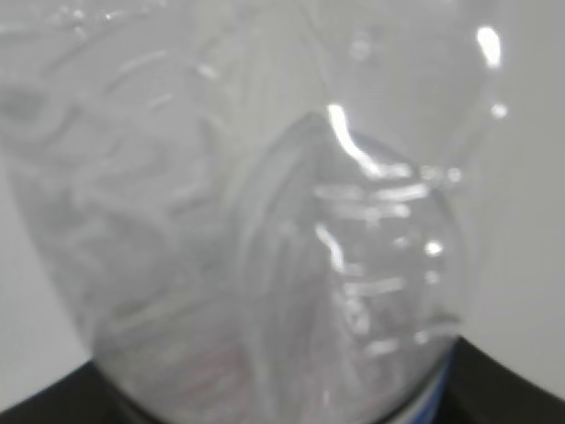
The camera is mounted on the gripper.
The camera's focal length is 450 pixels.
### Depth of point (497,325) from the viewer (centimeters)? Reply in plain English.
The range from the camera to point (497,325) is 23.8 centimeters.

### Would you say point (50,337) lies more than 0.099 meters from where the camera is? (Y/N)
Y

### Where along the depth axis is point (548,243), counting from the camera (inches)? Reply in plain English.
The camera sees point (548,243) at a depth of 9.5 inches.

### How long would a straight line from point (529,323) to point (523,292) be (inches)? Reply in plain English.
The estimated distance from point (523,292) to point (529,323) is 0.6 inches.

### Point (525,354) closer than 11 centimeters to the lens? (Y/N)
N

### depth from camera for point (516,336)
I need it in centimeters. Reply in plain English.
The depth of point (516,336) is 23.4 centimeters.

